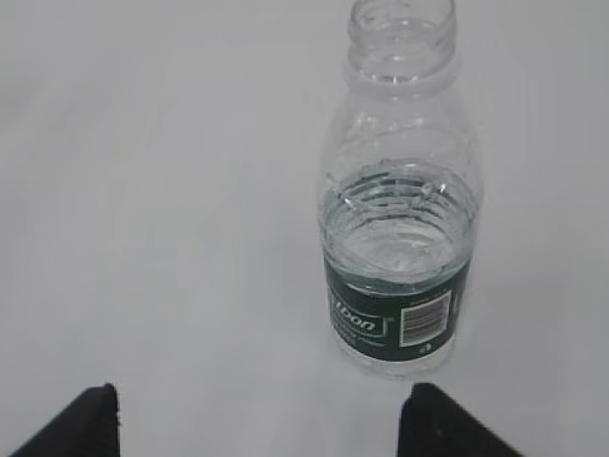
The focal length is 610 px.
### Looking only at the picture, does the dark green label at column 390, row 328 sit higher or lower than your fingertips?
higher

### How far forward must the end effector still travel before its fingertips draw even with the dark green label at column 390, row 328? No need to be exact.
114 mm

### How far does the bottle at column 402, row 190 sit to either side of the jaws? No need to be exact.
52 mm to the right

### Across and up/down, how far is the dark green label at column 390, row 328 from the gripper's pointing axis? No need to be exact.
57 mm to the right and 47 mm down

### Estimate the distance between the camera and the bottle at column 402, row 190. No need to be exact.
205 mm

